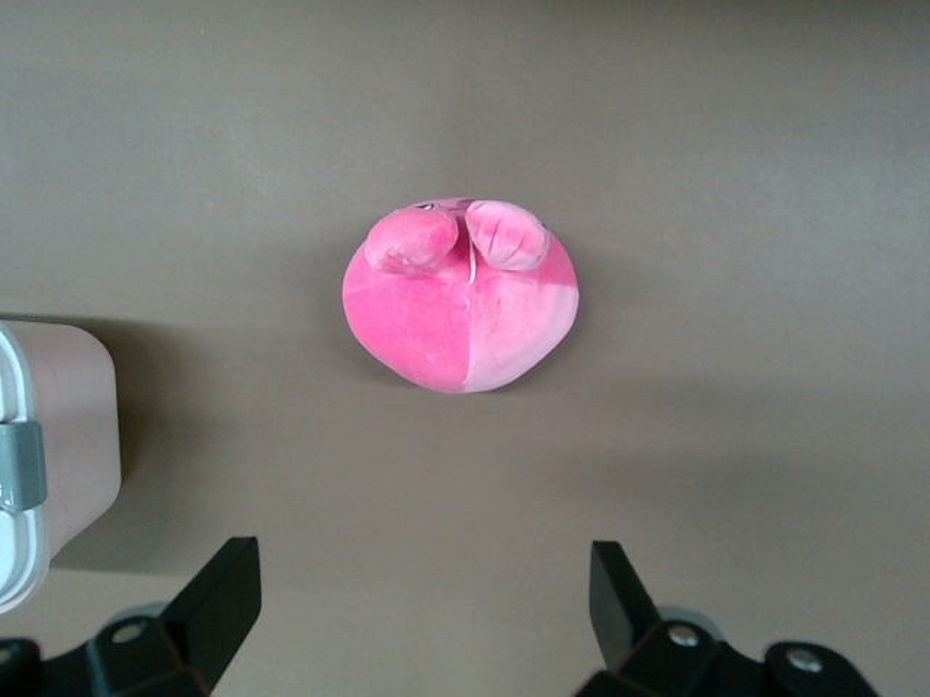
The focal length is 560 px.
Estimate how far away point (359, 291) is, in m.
0.417
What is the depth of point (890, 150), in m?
0.485
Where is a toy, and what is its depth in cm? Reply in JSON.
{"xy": [459, 286], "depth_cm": 37.1}
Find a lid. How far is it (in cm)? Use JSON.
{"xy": [23, 548], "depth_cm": 41.8}
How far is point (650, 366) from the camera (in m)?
0.525
